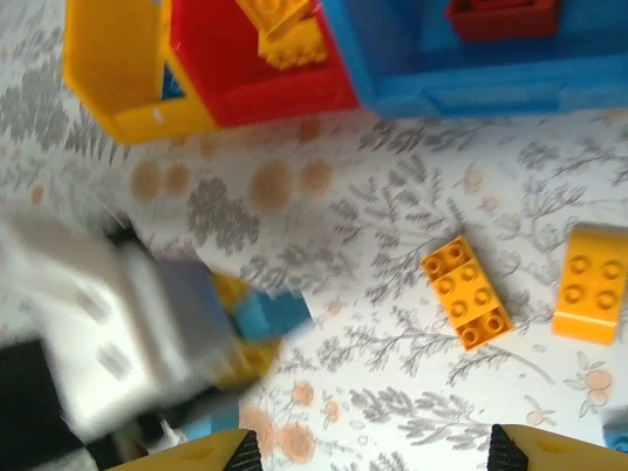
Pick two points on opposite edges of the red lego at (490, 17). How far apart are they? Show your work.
Actual span ~ 6.2 cm
Edge pixels: (448, 17), (559, 17)
Span in pixels = 559 - 448 = 111 px
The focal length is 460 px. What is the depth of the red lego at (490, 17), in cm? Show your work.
Distance = focal length * actual span / span in pixels = 460 * 6.2 / 111 = 25.7 cm
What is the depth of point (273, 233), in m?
0.36
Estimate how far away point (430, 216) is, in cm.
30.5
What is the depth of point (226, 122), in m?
0.34
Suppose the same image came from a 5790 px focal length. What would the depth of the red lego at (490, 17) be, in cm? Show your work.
Distance = focal length * actual span / span in pixels = 5790 * 6.2 / 111 = 323.4 cm
